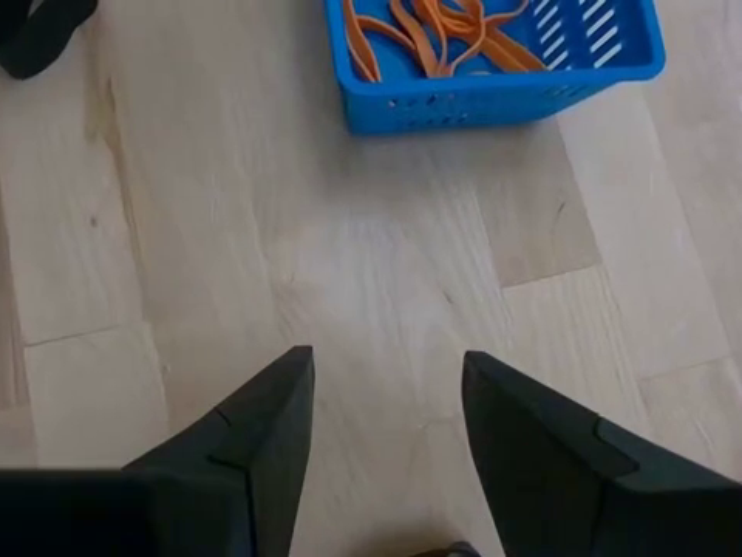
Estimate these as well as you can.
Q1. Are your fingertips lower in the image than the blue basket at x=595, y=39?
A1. Yes.

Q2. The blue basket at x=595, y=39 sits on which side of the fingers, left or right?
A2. Right.

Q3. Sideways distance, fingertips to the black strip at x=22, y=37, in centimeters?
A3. 13.5 centimeters to the left.

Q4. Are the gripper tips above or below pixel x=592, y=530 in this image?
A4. Above.

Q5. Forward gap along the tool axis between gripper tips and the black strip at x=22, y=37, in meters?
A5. Approx. 0.116 meters.

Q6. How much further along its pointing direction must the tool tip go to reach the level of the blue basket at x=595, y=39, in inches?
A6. Approx. 4.6 inches.

